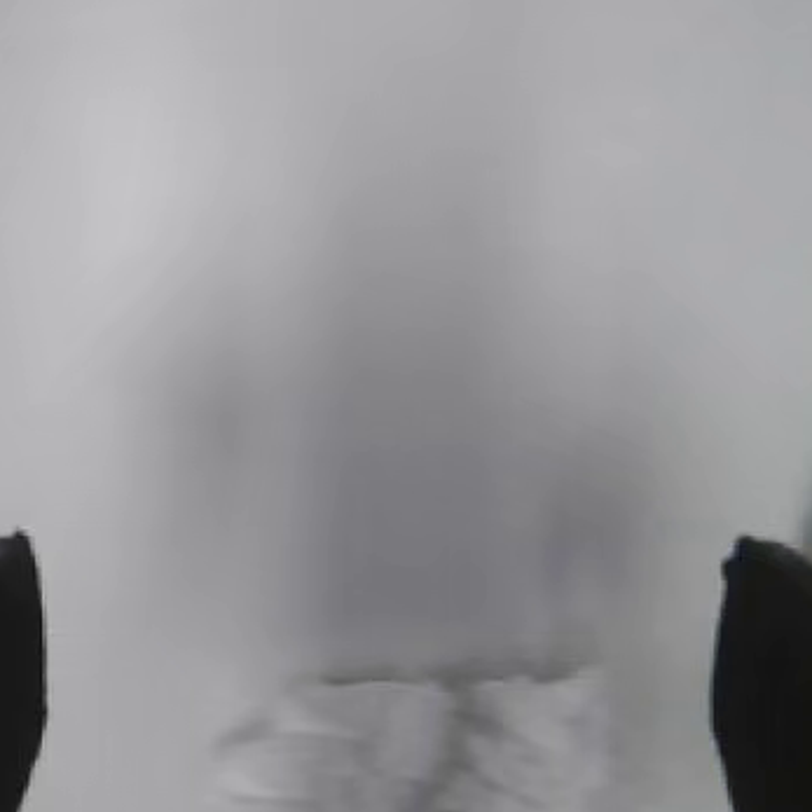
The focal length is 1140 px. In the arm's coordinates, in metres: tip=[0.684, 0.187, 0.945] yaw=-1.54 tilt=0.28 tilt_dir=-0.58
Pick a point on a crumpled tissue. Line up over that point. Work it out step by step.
Crumpled tissue: at (413, 749)
Spot straight below the gripper: (260, 368)
Gap right in the picture ≈ 0.036 m
Gap up in the picture ≈ -0.092 m
Picture right, in the arm's axes = (cos(yaw), sin(yaw)) = (cos(-1.54), sin(-1.54)) = (0.031, -1.000)
Picture up, in the arm's axes = (-sin(yaw), cos(yaw)) = (1.000, 0.031)
Move = gap right · picture right + gap up · picture up = 0.036 · (0.031, -1.000) + (-0.092) · (1.000, 0.031) = (-0.091, -0.039) m
New position = tip + move = (0.684, 0.187) + (-0.091, -0.039) = (0.593, 0.148) m
Length of the move = √((-0.091)² + (-0.039)²) = 0.099 m
Already lined up (within 0.02 m)? 0.099 ≥ 0.02, so no
